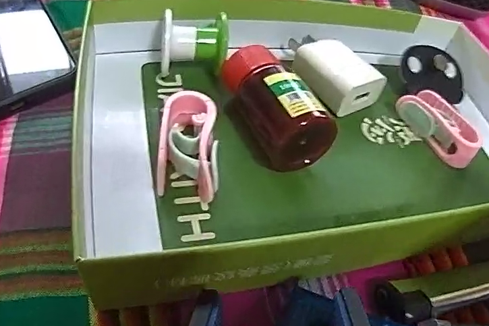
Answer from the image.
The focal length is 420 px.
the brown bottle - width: 29 millimeters.
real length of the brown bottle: 61 millimeters.
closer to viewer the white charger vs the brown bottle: The brown bottle.
